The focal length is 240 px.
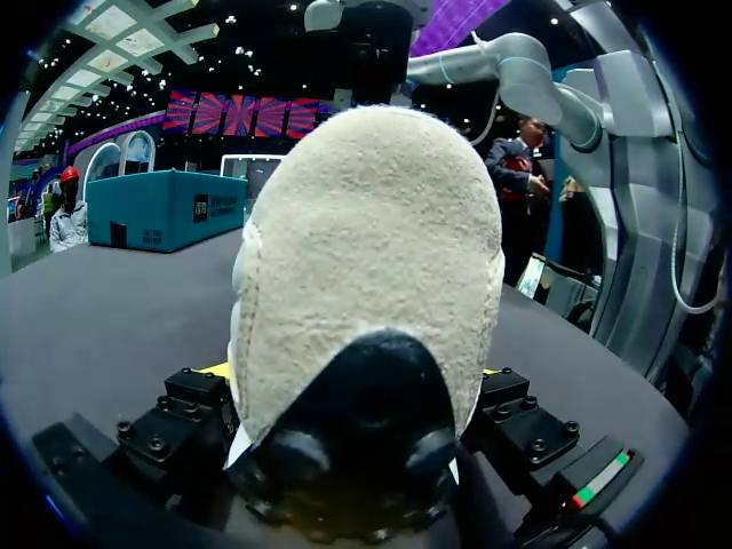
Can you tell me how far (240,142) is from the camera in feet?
13.334

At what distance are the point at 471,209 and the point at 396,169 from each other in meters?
0.019

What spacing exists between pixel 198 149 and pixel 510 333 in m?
5.691

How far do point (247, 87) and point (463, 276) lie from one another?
5846mm

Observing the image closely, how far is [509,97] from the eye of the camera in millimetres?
313

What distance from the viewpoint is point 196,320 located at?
166mm

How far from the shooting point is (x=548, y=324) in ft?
0.801

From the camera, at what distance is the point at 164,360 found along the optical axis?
0.111 meters

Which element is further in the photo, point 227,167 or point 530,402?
point 227,167

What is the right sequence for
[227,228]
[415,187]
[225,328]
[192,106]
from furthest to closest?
[192,106], [227,228], [225,328], [415,187]

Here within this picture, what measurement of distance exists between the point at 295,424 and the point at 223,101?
19.209ft

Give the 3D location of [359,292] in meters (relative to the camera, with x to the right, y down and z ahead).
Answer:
(0.000, 0.003, 0.046)

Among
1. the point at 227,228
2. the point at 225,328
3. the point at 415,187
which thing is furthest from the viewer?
the point at 227,228

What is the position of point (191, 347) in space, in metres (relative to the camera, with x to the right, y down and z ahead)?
(-0.116, 0.051, 0.134)

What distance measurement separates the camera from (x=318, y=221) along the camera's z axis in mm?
46

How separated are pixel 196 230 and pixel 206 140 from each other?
17.083ft

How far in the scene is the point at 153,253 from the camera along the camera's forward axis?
30.8 cm

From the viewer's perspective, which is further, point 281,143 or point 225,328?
point 281,143

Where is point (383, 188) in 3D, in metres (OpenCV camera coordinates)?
(0.005, -0.017, 0.046)

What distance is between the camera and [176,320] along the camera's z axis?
157 mm

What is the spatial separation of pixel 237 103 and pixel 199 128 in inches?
38.05

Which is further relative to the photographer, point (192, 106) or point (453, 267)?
point (192, 106)

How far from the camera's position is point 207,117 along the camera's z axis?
358.5cm
